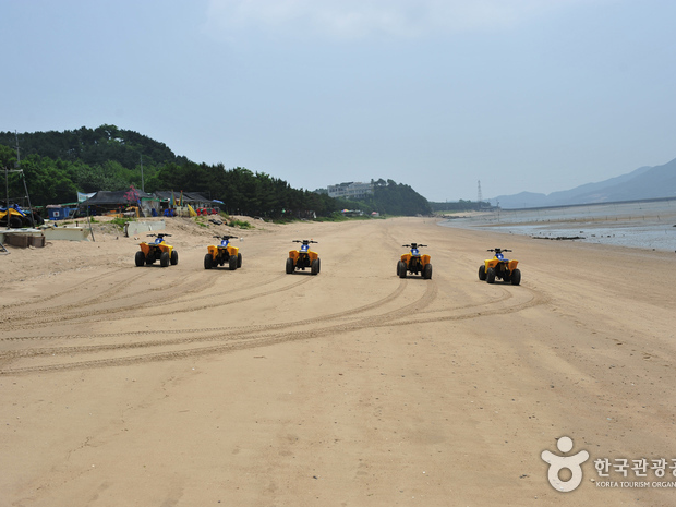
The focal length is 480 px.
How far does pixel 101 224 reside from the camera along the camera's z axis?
89.7ft

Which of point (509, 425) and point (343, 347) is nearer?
point (509, 425)

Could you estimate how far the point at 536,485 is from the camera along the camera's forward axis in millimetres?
3387

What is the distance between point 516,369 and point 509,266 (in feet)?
26.1

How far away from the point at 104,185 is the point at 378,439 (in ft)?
242

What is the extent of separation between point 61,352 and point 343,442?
423 cm

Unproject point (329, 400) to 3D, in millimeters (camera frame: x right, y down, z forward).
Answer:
(-81, 1456, 4711)

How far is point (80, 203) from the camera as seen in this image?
46.5m

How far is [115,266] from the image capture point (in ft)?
49.9

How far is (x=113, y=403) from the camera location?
451cm

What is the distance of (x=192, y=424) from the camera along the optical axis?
13.5ft

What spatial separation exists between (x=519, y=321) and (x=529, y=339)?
1377 mm

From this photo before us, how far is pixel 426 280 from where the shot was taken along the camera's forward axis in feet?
45.1

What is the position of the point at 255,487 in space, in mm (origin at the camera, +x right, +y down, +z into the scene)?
(-558, 1590, 3232)

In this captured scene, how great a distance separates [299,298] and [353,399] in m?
5.85

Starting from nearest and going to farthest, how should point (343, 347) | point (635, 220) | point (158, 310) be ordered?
1. point (343, 347)
2. point (158, 310)
3. point (635, 220)

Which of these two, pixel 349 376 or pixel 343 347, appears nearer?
pixel 349 376

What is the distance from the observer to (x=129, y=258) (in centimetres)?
1764

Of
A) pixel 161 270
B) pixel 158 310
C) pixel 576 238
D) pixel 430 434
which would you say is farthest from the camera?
pixel 576 238

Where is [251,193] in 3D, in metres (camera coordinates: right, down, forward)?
(-11.98, -8.27, 65.92)

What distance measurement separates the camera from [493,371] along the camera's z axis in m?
5.75

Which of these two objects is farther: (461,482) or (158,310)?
(158,310)

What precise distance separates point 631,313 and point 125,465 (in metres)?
9.55
